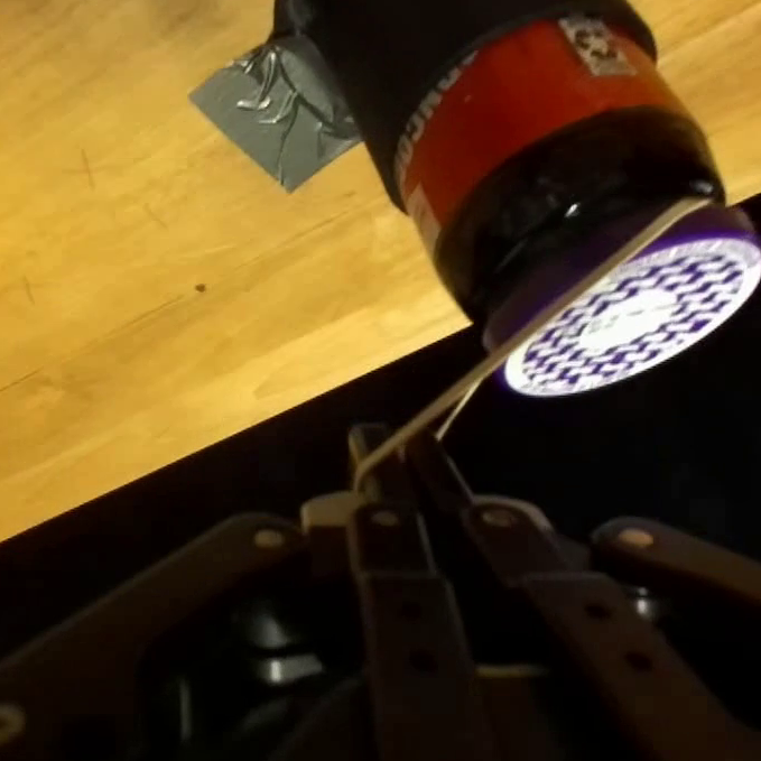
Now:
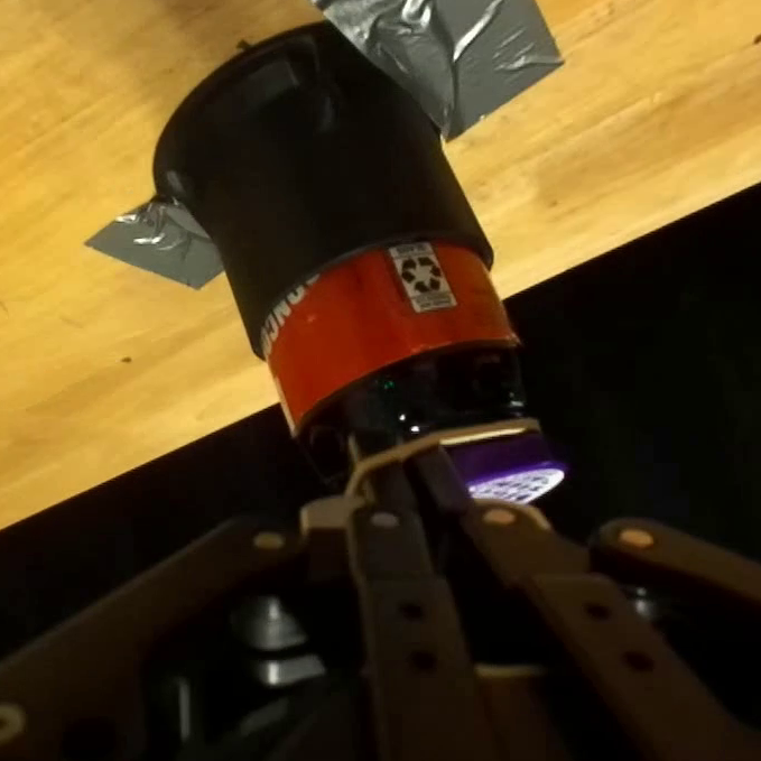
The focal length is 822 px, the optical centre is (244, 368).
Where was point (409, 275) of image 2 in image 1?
[583, 43]
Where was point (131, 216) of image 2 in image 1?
[243, 63]
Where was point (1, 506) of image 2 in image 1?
[36, 490]
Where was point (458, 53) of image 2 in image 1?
out of view
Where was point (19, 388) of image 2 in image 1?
[85, 309]
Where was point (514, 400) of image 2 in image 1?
[701, 184]
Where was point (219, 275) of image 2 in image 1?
[317, 172]
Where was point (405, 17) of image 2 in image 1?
out of view
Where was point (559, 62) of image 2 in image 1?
out of view
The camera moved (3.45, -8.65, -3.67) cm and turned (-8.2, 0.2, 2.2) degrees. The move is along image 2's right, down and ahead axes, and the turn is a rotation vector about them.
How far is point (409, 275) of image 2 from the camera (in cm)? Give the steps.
Match in image 1: (583, 43)
Lens distortion: small
With the camera's turn undone = (583, 43) rotated by (8.2, -0.2, -2.2) degrees = (588, -116)
Disparity in y = -116 − 275 = -391 px
Pixels from centre = -116 − 368 = -484 px
Depth = (focal length × move down − pixels from centre × move ahead) ÷ disparity = (822 × (-8.65) − (-484) × (-3.67)) ÷ (-391) = (-7110.3 − 1776.28) ÷ (-391) = -8886.58 ÷ (-391) = 22.7 cm
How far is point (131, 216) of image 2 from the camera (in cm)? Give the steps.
Match in image 1: (243, 63)
Lens distortion: small
With the camera's turn undone = (243, 63) rotated by (8.2, -0.2, -2.2) degrees = (225, -79)
Disparity in y = -79 − 216 = -295 px
Pixels from centre = -79 − 368 = -447 px
Depth = (focal length × move down − pixels from centre × move ahead) ÷ disparity = (822 × (-8.65) − (-447) × (-3.67)) ÷ (-295) = (-7110.3 − 1640.49) ÷ (-295) = -8750.79 ÷ (-295) = 29.7 cm
